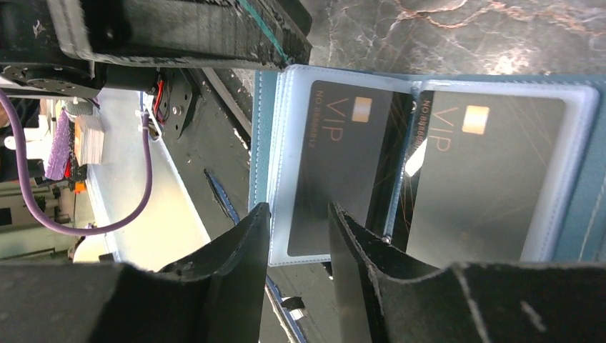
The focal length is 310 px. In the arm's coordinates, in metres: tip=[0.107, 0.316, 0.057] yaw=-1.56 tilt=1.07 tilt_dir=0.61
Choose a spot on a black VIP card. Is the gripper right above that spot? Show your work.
Black VIP card: pixel (359, 116)
Going straight down, the gripper lands at: (299, 208)
Gap right in the picture ≈ 0.022 m
Gap up in the picture ≈ 0.044 m
Picture right, in the arm's axes = (cos(yaw), sin(yaw)) = (cos(-1.56), sin(-1.56)) = (0.011, -1.000)
Picture up, in the arm's axes = (-sin(yaw), cos(yaw)) = (1.000, 0.011)
Move = gap right × picture right + gap up × picture up = 0.022 × (0.011, -1.000) + 0.044 × (1.000, 0.011) = (0.044, -0.022) m
Goal = tip + move = (0.107, 0.316) + (0.044, -0.022) = (0.151, 0.294) m
Distance to move = √(0.044² + (-0.022)²) = 0.049 m
Lined up (within 0.02 m)? 0.049 ≥ 0.02, so no
